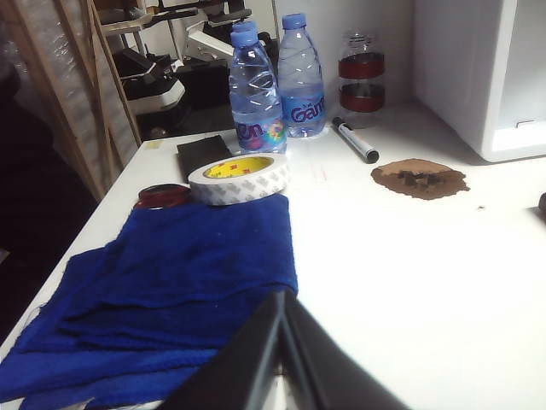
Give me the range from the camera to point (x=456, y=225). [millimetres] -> 352mm
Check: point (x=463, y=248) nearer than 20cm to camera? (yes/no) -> no
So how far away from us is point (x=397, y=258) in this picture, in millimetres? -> 332mm
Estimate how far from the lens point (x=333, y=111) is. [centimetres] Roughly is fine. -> 64cm
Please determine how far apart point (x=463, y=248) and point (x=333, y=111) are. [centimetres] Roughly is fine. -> 37cm
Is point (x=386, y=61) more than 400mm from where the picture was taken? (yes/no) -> yes
